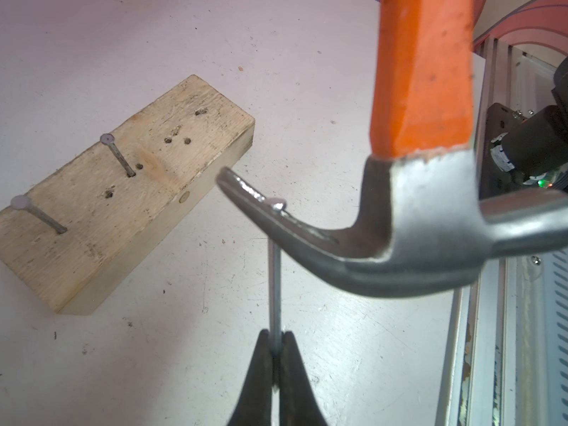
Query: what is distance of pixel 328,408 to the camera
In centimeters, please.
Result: 18.5
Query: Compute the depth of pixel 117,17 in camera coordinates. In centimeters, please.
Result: 29.6
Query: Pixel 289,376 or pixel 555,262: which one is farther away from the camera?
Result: pixel 555,262
